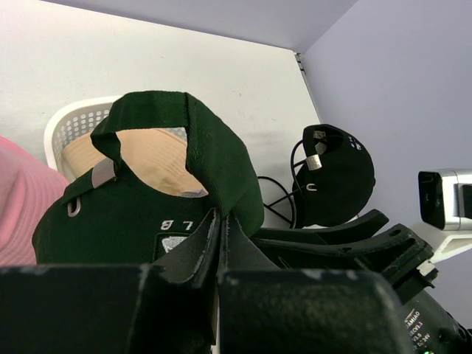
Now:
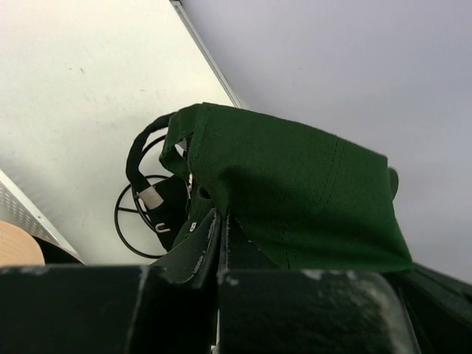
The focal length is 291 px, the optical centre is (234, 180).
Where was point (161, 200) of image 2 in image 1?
[320, 165]
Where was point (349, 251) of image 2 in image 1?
moved
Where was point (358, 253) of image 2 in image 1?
moved
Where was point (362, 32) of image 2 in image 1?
[455, 112]
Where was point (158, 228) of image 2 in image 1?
[308, 187]
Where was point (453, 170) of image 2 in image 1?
out of view
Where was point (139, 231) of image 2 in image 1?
hidden
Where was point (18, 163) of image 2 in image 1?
hidden
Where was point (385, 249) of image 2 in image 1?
moved
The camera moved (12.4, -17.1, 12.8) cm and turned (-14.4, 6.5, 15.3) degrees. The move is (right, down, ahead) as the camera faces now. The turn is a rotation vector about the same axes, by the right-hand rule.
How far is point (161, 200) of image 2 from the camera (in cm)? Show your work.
In image 1: (320, 165)
Lens distortion: small
Corrected for the turn = (320, 165) rotated by (14.4, -6.5, -15.3) degrees = (272, 72)
Disparity in y = 72 - 200 = -128 px
Pixels from centre = 72 - 180 = -108 px
Depth = (focal length * move down - pixels from centre * move ahead) / disparity = (291 * (-17.1) - (-108) * 12.8) / (-128) = (-4976.1 - (-1382.4)) / (-128) = -3593.7 / (-128) = 28.1 cm
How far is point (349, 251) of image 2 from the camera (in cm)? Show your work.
In image 1: it moved, so can't triangulate
Depth by eye ≈ 16.2 cm
